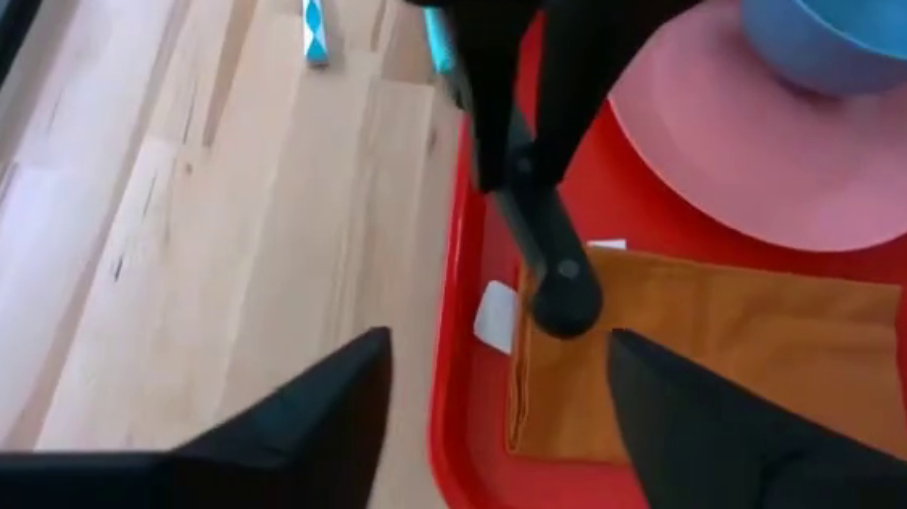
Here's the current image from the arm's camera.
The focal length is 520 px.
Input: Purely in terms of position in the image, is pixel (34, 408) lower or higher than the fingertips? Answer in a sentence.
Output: Pixel (34, 408) is lower in the image.
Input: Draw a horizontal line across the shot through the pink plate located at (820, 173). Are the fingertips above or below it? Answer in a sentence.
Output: The fingertips appear below the pink plate located at (820, 173) in the shot.
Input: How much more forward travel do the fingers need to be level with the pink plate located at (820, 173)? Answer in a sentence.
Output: The fingertips would draw even with the pink plate located at (820, 173) after a forward move of 26cm.
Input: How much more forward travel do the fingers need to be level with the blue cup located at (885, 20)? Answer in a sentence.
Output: The fingertips would draw even with the blue cup located at (885, 20) after a forward move of 31cm.
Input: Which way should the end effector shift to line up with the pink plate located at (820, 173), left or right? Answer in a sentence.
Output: Aligning the TCP with the pink plate located at (820, 173) requires a shift to the right.
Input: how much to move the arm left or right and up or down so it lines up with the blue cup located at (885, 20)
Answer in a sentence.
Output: The in-plane displacement between the gripper axis and the blue cup located at (885, 20) amounts to 29cm right and 9cm up.
